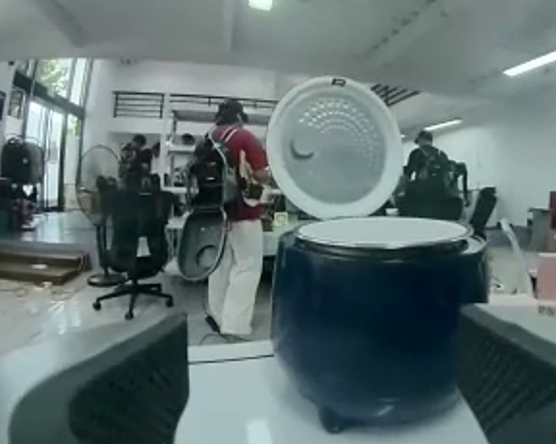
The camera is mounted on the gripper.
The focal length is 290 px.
Question: What's the 3D distance pixel 304,417 to pixel 417,387? I need it in metres.
Answer: 0.155 meters

Question: When you look at this picture and think about how far things are from the camera, which would you say is nearer, pixel 431,186 or pixel 331,344?
Answer: pixel 331,344

Question: Depth estimate for pixel 317,342, please. I need it in metres.
Answer: 0.305 meters

Question: camera to pixel 417,387 distance pls
I need it in metres.
Answer: 0.280 meters

Question: Between pixel 431,186 and pixel 317,342, what's the distance? I need it in metres.
Answer: 1.991 meters

Question: Tell me how far into the scene pixel 379,80 sits, measured from the camera. I need it in metres.
Answer: 3.670 meters

Question: does pixel 203,228 sit further than 0.89 meters away from the lens
Return a boolean.
Answer: true

Question: So how far away from us is pixel 304,417 in this picture? I need it in metres.
Answer: 0.352 meters

